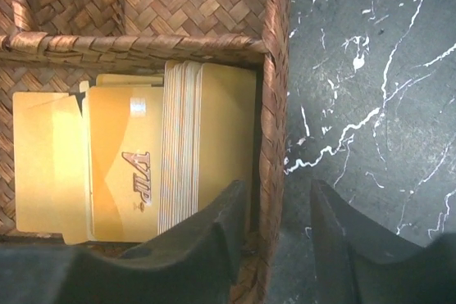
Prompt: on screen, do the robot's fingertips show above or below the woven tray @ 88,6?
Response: below

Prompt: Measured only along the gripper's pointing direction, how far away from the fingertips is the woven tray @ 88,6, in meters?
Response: 0.076 meters

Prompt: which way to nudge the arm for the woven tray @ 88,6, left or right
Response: left

